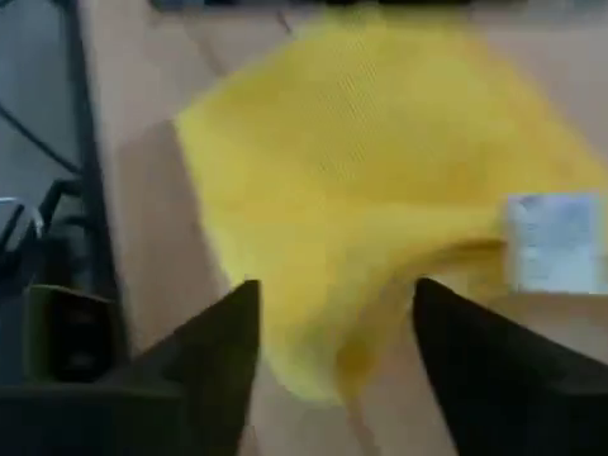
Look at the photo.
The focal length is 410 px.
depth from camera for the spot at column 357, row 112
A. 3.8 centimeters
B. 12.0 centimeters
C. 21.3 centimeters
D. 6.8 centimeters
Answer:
C
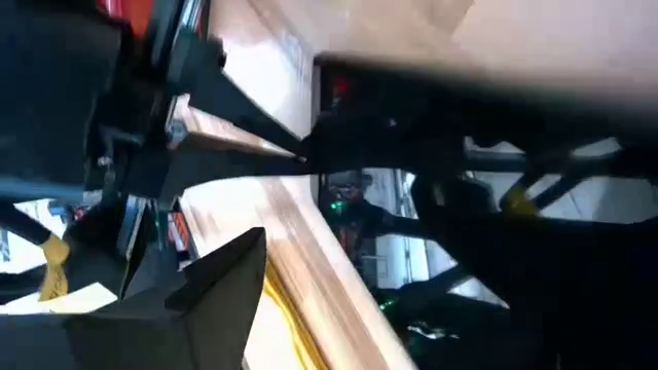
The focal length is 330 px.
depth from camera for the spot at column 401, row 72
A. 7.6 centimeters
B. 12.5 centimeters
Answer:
B
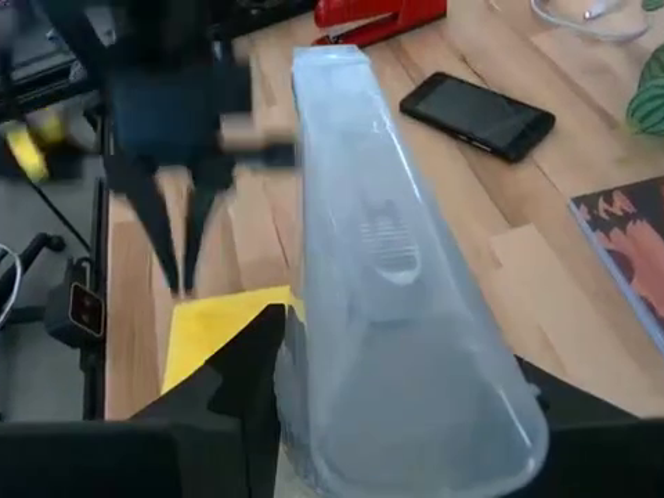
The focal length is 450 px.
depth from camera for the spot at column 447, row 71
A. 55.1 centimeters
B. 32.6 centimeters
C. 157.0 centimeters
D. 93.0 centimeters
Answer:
A
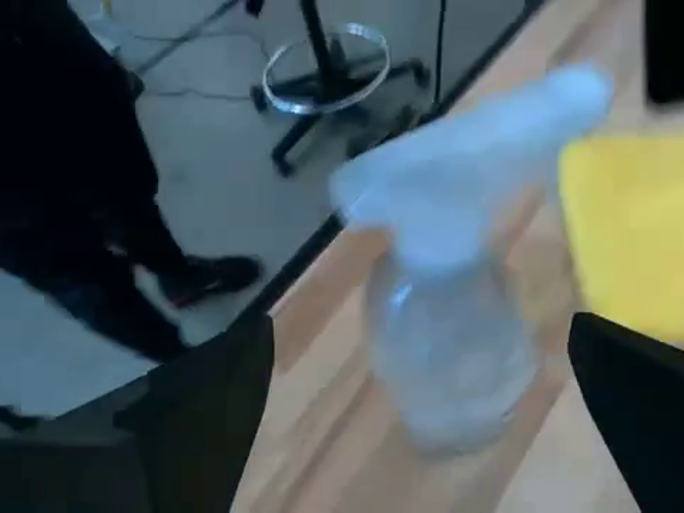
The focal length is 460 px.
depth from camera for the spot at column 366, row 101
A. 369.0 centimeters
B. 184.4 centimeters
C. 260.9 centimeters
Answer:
B
